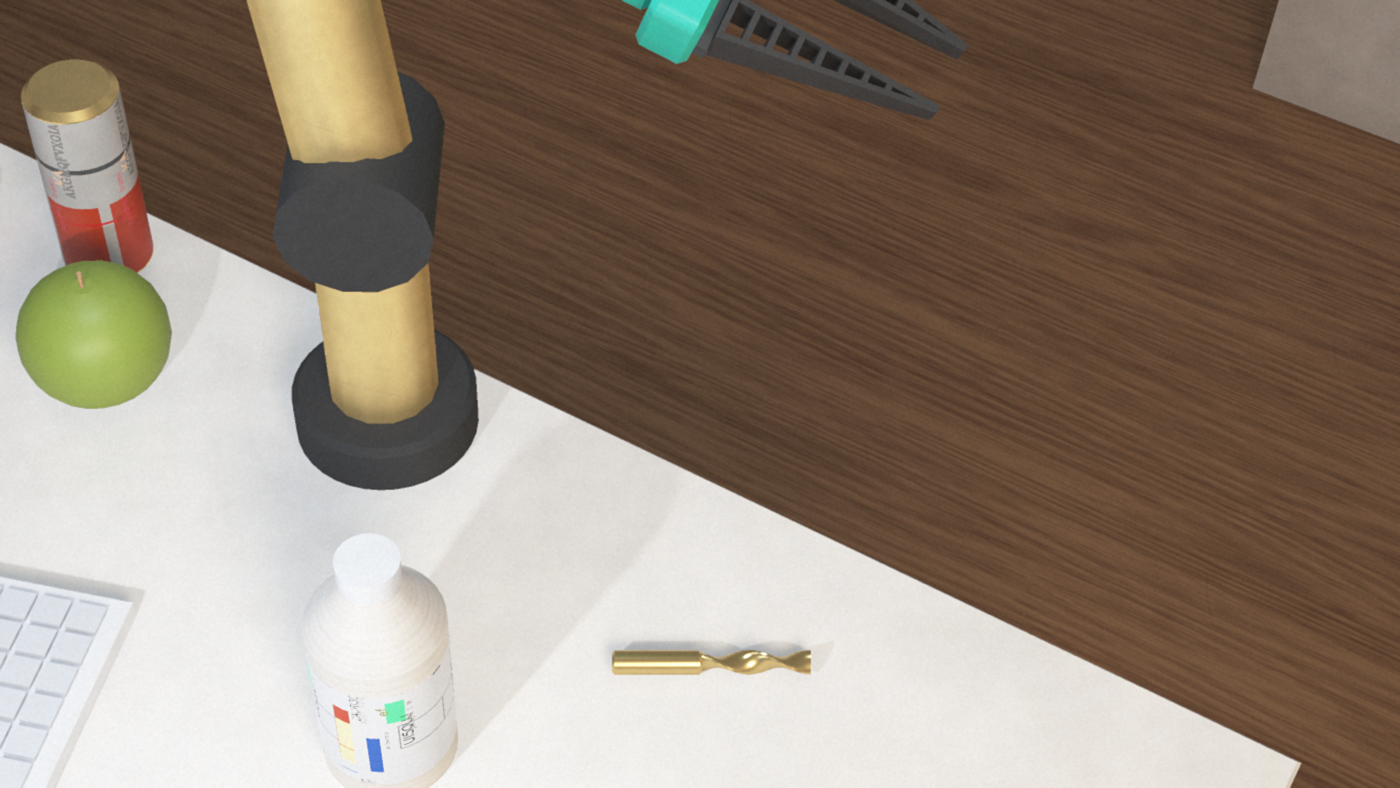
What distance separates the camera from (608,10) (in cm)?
276.5

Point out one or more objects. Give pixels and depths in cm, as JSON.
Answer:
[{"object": "can", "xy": [88, 164], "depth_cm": 120.1}]

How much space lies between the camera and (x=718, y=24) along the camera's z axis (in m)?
1.007

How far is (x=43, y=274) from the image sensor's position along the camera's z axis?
50.39 inches

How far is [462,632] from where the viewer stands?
1.121 metres

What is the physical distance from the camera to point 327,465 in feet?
3.850

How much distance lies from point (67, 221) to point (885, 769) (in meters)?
0.562

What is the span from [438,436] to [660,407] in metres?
1.161

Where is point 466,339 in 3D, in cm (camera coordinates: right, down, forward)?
(-25.8, -6.0, 237.7)

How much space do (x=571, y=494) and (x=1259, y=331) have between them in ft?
4.710

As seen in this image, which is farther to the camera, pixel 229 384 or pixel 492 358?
pixel 492 358

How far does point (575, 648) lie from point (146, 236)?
380 millimetres

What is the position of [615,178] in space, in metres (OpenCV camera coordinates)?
(-0.101, -0.256, 2.557)

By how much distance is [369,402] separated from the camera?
1154 millimetres

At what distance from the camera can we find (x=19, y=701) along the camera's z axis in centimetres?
106.3

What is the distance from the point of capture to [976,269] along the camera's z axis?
247.8 centimetres

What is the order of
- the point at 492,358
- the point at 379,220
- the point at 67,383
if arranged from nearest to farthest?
the point at 379,220 < the point at 67,383 < the point at 492,358

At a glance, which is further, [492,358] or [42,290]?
[492,358]
